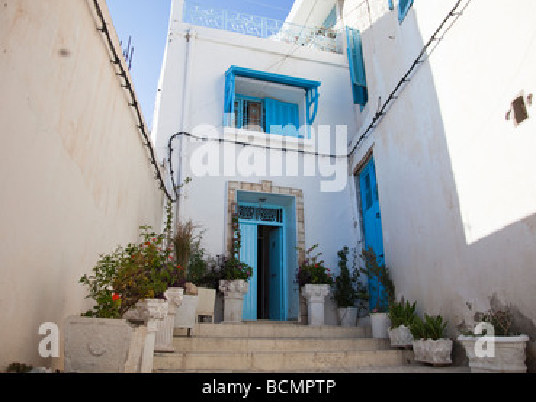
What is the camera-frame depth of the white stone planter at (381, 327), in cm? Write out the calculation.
Edge pixels: (380, 312), (380, 338)
Actual span across the view ≈ 32.2 cm
Apparent span = 338 - 312 = 26 px
Focal length ≈ 410 px
Distance from the camera = focal length · actual span / apparent span = 410 · 32.2 / 26 = 507.8 cm
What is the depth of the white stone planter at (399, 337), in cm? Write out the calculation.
Edge pixels: (388, 336), (412, 336)
Actual span across the view ≈ 27.2 cm
Apparent span = 412 - 388 = 24 px
Distance from the camera = focal length · actual span / apparent span = 410 · 27.2 / 24 = 464.7 cm
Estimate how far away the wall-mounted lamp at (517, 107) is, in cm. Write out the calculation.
Edge pixels: (529, 93), (515, 125)
Actual span across the view ≈ 29.9 cm
Apparent span = √((529 - 515)² + (125 - 93)²) = 35 px
Distance from the camera = focal length · actual span / apparent span = 410 · 29.9 / 35 = 350.3 cm
